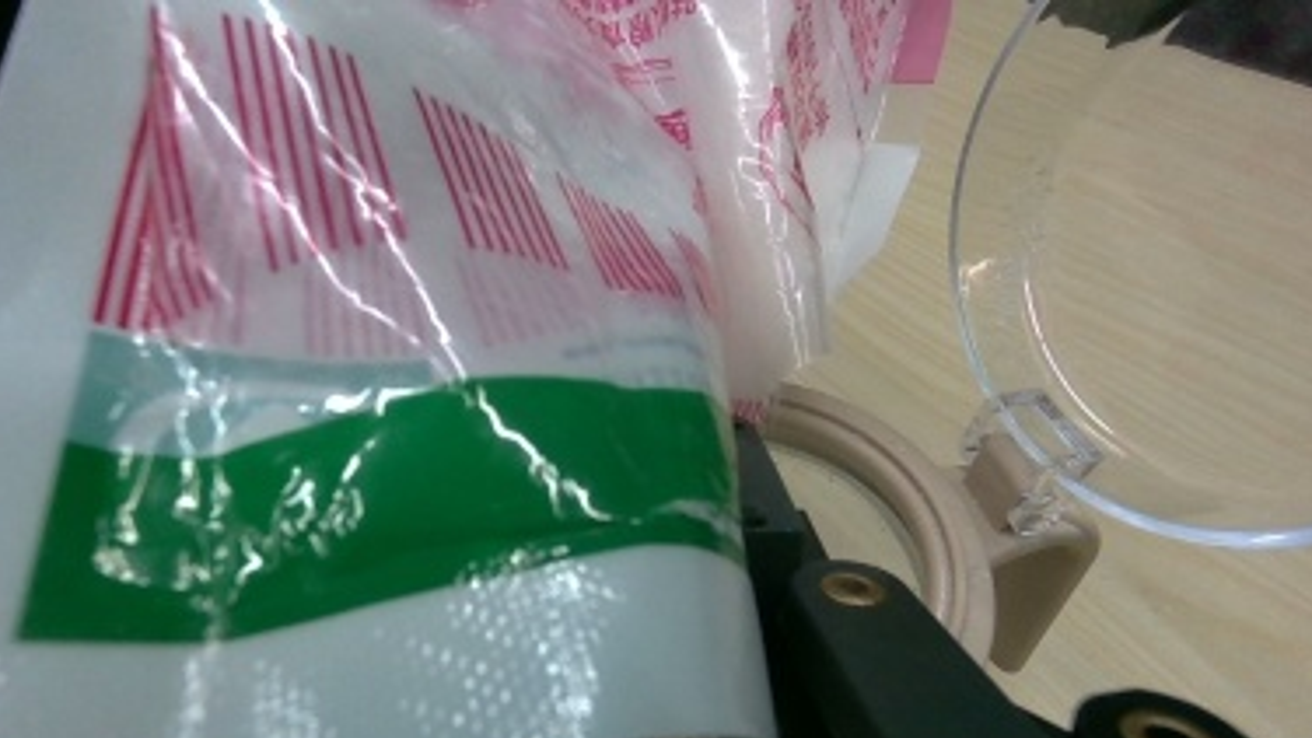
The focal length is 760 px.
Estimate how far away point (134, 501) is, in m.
0.056
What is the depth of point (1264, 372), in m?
0.269
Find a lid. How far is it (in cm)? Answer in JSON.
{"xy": [1156, 194], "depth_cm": 34.8}
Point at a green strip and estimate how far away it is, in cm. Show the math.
Location: (495, 477)
Opposite edges: (357, 417), (385, 600)
Span in the image = sqrt((385 - 357)**2 + (600 - 417)**2) = 185 px
Real span ~ 1.5 cm
Depth = focal length * real span / span in the image = 760 * 1.5 / 185 = 6.2 cm
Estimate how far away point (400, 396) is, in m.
0.064
